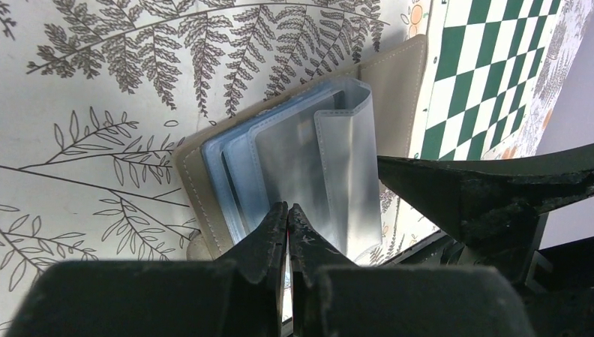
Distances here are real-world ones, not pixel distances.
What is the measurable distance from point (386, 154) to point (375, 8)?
0.092 meters

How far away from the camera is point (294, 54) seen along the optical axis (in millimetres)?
140

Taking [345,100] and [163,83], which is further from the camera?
[345,100]

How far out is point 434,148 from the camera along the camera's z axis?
0.916 ft

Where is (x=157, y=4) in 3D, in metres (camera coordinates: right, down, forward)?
(-0.043, -0.050, 0.097)

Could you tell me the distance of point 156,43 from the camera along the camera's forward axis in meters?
0.100

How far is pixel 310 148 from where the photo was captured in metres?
0.146

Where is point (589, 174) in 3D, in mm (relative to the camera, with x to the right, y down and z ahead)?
(121, 2, 134)

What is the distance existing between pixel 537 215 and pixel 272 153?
0.134 m

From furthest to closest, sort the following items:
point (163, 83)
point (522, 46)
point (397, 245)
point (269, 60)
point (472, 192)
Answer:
point (522, 46)
point (397, 245)
point (472, 192)
point (269, 60)
point (163, 83)

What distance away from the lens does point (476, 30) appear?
25.6 centimetres

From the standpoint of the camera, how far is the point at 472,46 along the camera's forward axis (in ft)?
0.858

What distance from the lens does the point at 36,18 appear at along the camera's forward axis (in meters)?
0.079

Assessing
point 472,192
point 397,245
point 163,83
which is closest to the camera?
point 163,83

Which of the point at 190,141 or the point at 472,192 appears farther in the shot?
the point at 472,192

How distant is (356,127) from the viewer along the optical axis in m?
0.141

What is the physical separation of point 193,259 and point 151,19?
0.097 meters

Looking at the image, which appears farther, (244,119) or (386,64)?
(386,64)

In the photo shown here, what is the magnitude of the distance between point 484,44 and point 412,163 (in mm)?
167

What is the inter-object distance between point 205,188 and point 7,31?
0.074 m

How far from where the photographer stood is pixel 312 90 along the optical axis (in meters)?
0.146

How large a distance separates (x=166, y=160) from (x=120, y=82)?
0.101 feet

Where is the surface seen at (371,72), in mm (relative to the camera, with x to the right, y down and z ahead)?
(40, -51, 172)
